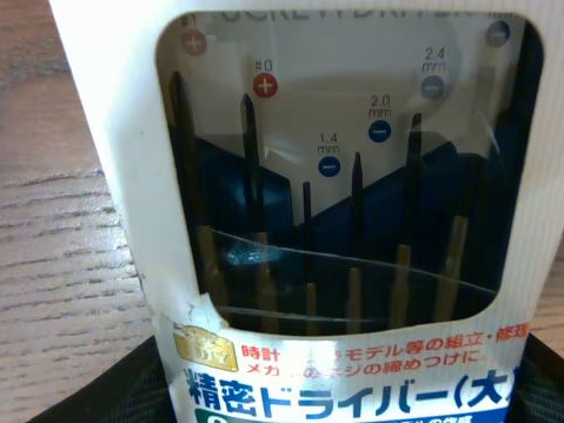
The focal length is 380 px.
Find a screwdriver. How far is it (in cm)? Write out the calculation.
Pixel: (400, 288)
Edge pixels: (396, 327), (417, 114)
Span in the image = sqrt((417 - 396)^2 + (327 - 114)^2) = 214 px
Real span ≈ 3.6 cm
Depth = focal length * real span / span in the image = 380 * 3.6 / 214 = 6.4 cm
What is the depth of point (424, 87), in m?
0.061
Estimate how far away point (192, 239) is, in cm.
6.1
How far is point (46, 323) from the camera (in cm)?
9.5
